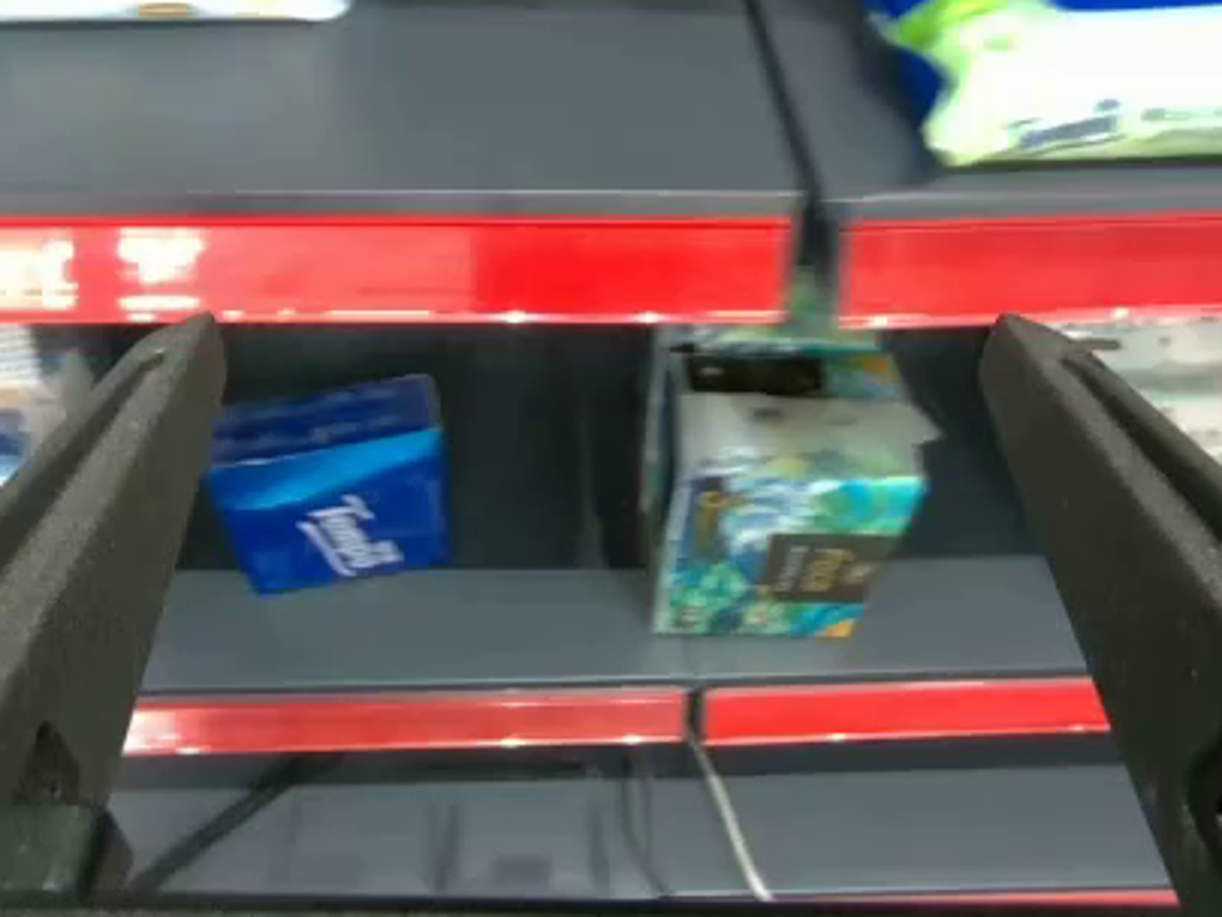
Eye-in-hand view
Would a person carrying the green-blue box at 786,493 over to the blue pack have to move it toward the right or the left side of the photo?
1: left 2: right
1

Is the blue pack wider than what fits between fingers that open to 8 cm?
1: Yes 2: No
1

